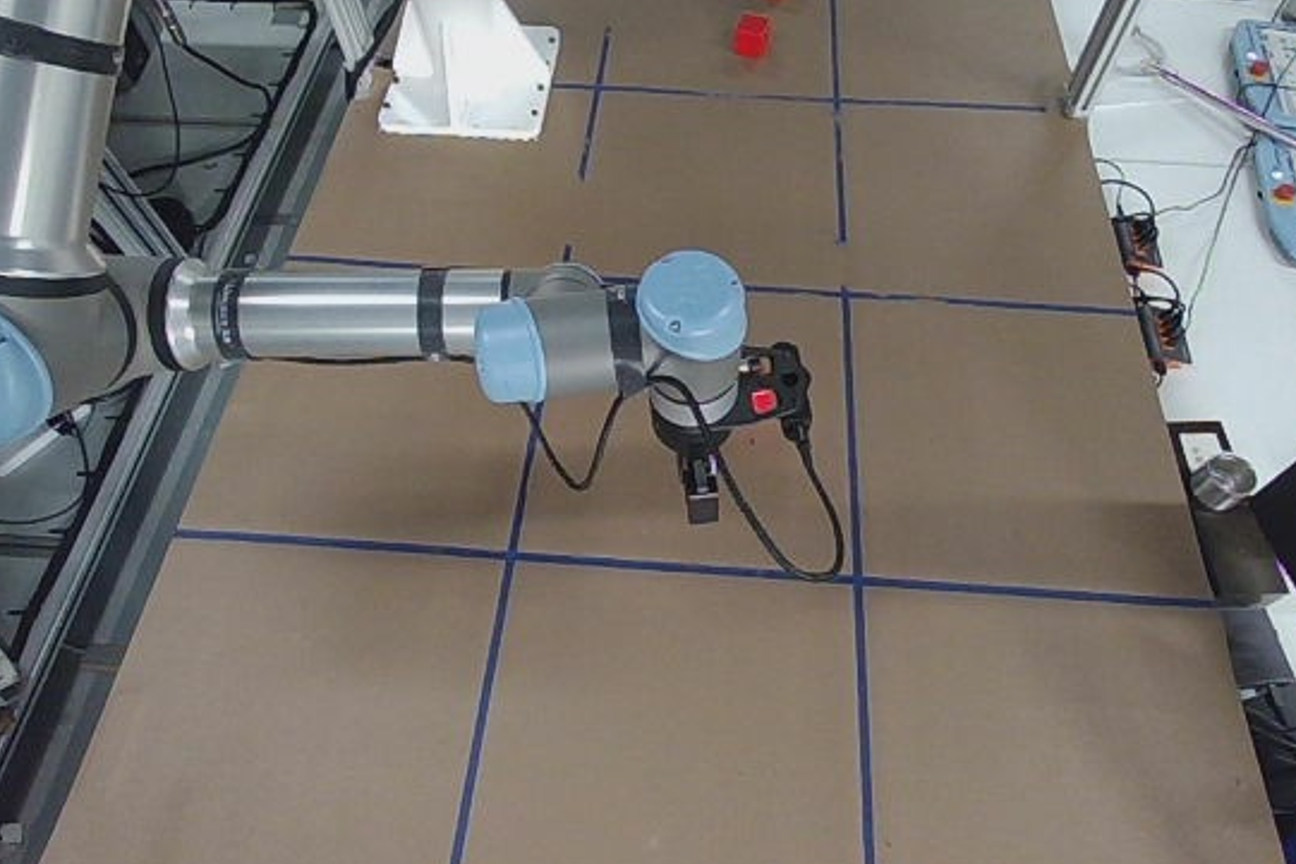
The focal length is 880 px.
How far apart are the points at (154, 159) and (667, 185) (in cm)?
176.9
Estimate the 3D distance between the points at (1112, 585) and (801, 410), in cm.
52.3
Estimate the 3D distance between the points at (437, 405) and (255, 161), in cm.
160.5
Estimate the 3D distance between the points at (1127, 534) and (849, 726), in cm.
40.6
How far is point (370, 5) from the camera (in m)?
1.401
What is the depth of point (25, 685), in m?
1.614
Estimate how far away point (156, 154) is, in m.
2.416
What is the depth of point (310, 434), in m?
1.114
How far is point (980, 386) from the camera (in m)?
1.155
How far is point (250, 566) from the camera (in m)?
1.018
